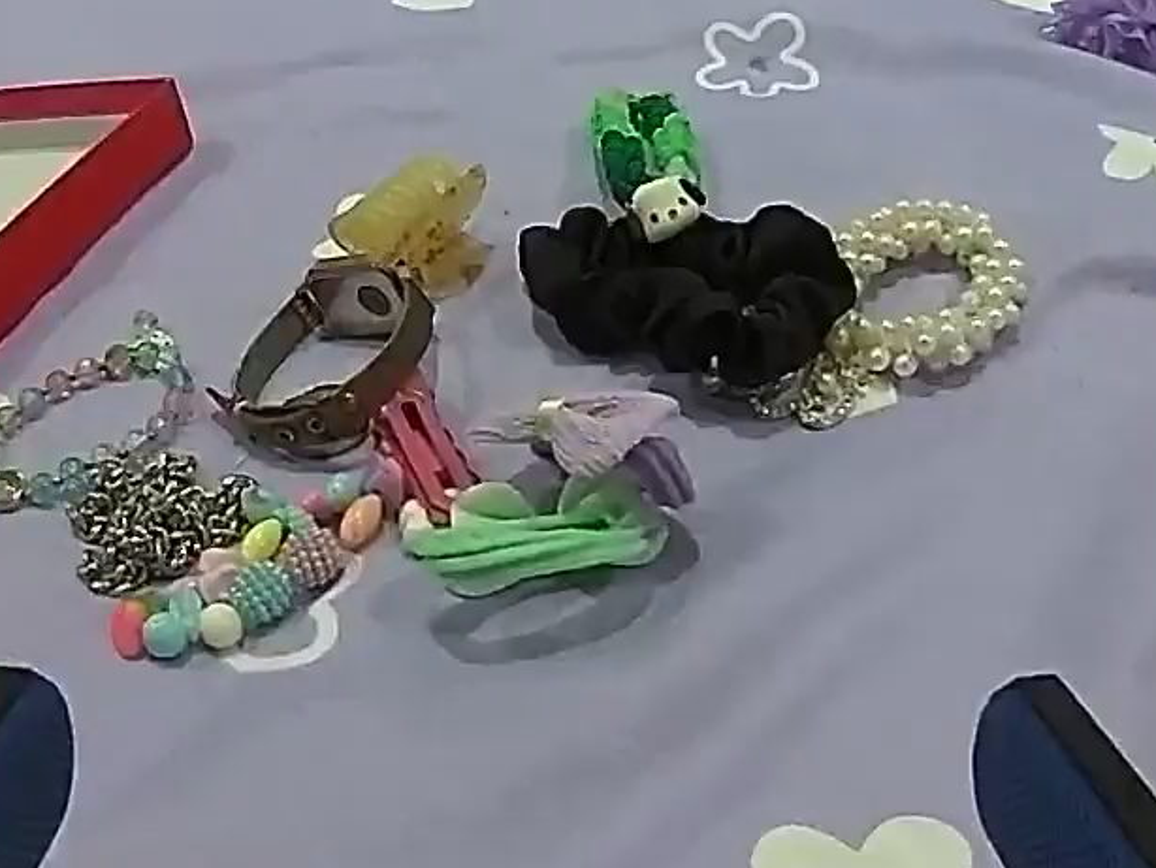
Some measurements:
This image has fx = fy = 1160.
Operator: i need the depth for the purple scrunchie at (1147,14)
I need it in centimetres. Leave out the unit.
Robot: 34.6
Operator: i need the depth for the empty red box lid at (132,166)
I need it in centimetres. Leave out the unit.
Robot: 39.9
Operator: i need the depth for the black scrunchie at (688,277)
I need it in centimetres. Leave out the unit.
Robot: 28.1
